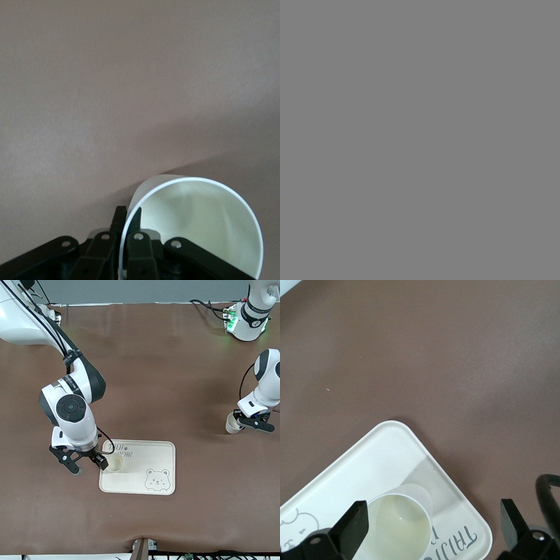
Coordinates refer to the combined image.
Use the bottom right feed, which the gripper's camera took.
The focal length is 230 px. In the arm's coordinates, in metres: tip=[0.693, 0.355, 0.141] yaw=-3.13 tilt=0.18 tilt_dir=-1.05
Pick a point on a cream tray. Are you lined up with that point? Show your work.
Cream tray: at (372, 456)
Spot straight below the gripper: (449, 469)
Gap right in the picture ~ -0.105 m
Gap up in the picture ~ 0.018 m
Picture right, in the arm's axes = (cos(yaw), sin(yaw)) = (cos(-3.13), sin(-3.13)) = (-1.000, -0.012)
Picture up, in the arm's axes = (-sin(yaw), cos(yaw)) = (0.012, -1.000)
Move = gap right * picture right + gap up * picture up = -0.105 * (-1.000, -0.012) + 0.018 * (0.012, -1.000) = (0.105, -0.017) m
Target = tip + move = (0.693, 0.355) + (0.105, -0.017) = (0.798, 0.338) m
Distance to move = sqrt(0.105**2 + (-0.017)**2) = 0.106 m
Lined up (within 0.02 m)? 0.106 >= 0.02, so no
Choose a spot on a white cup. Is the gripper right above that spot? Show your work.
White cup: at (401, 521)
Spot straight below the gripper: (449, 469)
Gap right in the picture ~ -0.065 m
Gap up in the picture ~ -0.070 m
Picture right, in the arm's axes = (cos(yaw), sin(yaw)) = (cos(-3.13), sin(-3.13)) = (-1.000, -0.012)
Picture up, in the arm's axes = (-sin(yaw), cos(yaw)) = (0.012, -1.000)
Move = gap right * picture right + gap up * picture up = -0.065 * (-1.000, -0.012) + (-0.070) * (0.012, -1.000) = (0.064, 0.071) m
Target = tip + move = (0.693, 0.355) + (0.064, 0.071) = (0.757, 0.426) m
Distance to move = sqrt(0.064**2 + 0.071**2) = 0.096 m
Lined up (within 0.02 m)? 0.096 >= 0.02, so no
